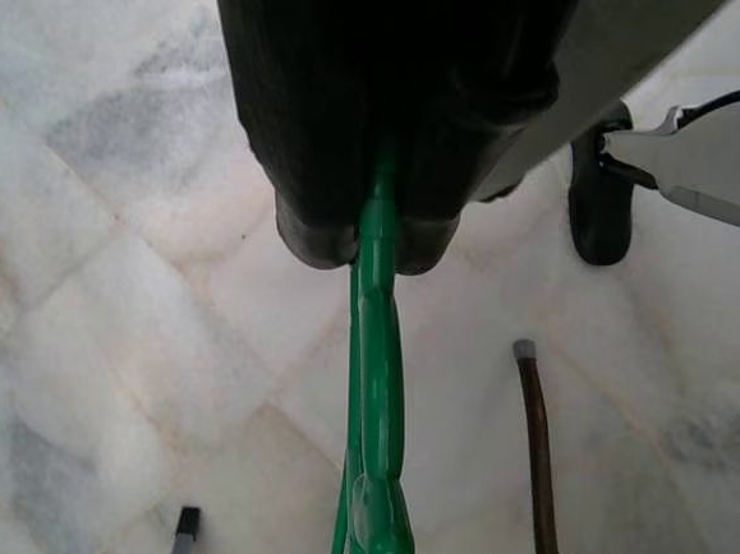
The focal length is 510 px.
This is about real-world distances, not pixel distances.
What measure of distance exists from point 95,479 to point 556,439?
1.817ft

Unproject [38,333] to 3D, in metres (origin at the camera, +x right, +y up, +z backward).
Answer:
(-0.398, -0.068, -0.596)

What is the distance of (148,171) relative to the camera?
600 millimetres

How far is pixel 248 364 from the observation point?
0.601 m

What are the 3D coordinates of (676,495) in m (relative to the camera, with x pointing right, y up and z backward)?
(0.364, -0.261, -0.605)

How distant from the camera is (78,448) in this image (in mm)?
594

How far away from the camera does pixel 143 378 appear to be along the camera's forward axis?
598 mm

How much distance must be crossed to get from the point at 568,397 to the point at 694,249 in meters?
0.227

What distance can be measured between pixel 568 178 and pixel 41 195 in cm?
62.3

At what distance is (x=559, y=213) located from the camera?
604 millimetres

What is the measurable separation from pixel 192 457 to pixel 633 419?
52.6cm

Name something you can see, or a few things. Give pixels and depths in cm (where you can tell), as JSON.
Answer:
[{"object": "green hanger", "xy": [377, 426]}, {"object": "thin metal leg", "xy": [536, 464], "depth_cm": 49.2}]

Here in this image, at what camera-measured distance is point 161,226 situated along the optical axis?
1.969 ft

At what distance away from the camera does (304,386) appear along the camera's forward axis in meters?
0.601

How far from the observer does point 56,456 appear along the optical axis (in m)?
0.593
